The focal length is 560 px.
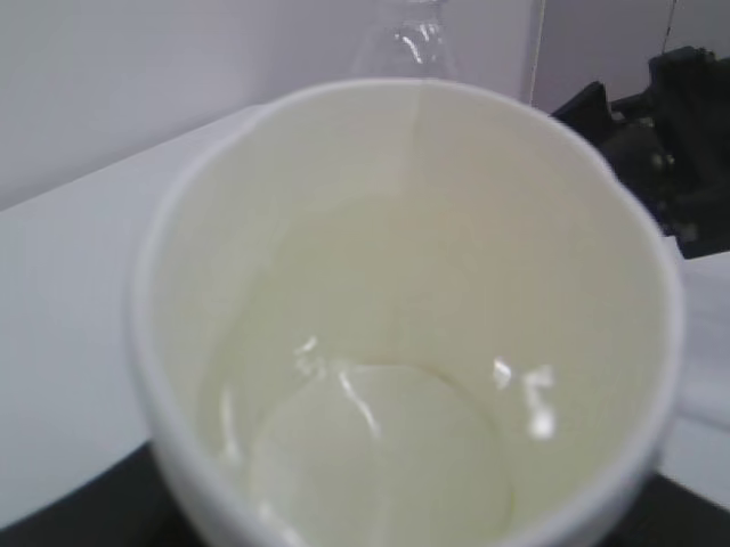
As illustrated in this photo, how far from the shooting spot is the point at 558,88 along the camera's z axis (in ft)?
5.352

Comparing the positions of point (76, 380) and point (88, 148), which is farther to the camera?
point (88, 148)

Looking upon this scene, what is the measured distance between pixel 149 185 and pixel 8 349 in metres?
0.196

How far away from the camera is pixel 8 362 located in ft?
0.875

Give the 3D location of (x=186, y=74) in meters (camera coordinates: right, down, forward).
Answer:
(-0.180, -0.182, 0.570)

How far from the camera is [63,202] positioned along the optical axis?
1.365ft

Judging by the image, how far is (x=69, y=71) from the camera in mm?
466

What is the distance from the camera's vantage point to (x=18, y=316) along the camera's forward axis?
0.977 ft

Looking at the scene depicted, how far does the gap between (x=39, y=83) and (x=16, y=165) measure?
67 millimetres

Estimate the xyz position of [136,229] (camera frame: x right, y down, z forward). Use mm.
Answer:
(-155, -17, 381)

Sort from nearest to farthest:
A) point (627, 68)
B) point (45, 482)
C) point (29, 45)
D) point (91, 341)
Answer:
1. point (45, 482)
2. point (91, 341)
3. point (29, 45)
4. point (627, 68)

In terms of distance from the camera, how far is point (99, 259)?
1.141ft

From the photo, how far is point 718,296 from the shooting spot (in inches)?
12.59

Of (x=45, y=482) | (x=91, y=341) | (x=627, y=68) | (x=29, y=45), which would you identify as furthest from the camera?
(x=627, y=68)

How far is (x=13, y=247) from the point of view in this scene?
359 mm

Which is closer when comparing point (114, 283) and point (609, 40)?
point (114, 283)

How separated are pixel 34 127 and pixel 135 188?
10.1 centimetres

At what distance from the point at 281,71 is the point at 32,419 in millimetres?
536

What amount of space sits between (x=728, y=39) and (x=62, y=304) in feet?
4.976

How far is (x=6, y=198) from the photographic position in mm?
451

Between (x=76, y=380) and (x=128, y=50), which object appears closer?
(x=76, y=380)

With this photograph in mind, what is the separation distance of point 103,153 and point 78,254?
19.5 centimetres

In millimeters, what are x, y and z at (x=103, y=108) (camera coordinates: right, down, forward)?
(-232, -130, 502)
